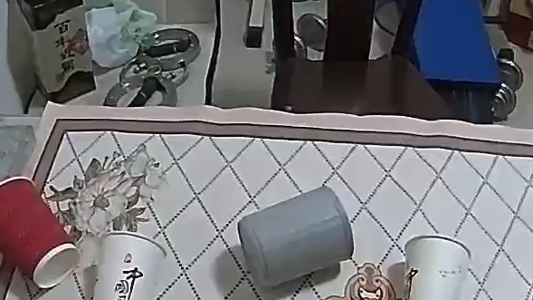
- If this photo were flipped top-to-bottom, would the grey cup at (294, 237) appear to the left or right of the white cup at (434, 282)? Return JSON.
- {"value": "left"}
- When handing tools across in bottom-to-top image order, which of the red cup at (23, 232) or the white cup at (434, 282) passes over first? Return JSON.
- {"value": "the white cup"}
- Hit the red cup at (23, 232) from its left side, as seen in the image: would it move toward the picture's middle? Return JSON.
- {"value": "yes"}
- Looking at this photo directly, which side of the picture is the red cup at (23, 232) on, left or right? Return JSON.
- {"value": "left"}
- Should a planner that only sees the left half of the picture be able to grasp the white cup at (434, 282)? Return JSON.
- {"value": "no"}
